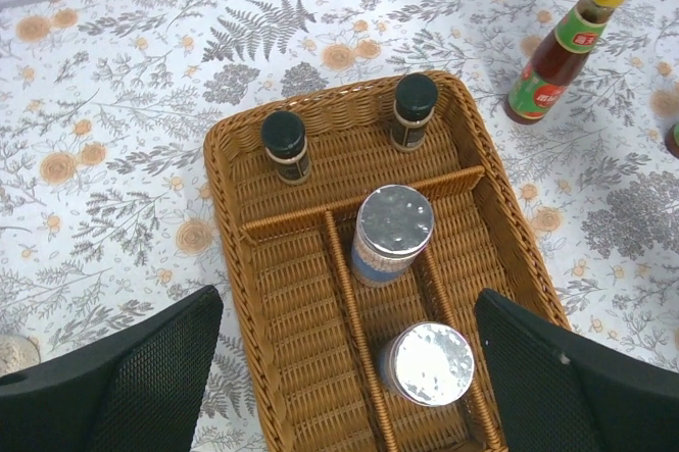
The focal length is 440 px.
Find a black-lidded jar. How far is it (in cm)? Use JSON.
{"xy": [416, 101], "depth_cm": 41.2}
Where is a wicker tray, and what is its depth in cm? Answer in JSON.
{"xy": [346, 433], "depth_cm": 43.0}
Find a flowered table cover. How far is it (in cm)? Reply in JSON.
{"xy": [79, 88], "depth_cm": 53.0}
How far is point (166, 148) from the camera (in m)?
0.514
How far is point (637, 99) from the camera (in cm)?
56.4
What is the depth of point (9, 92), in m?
0.524
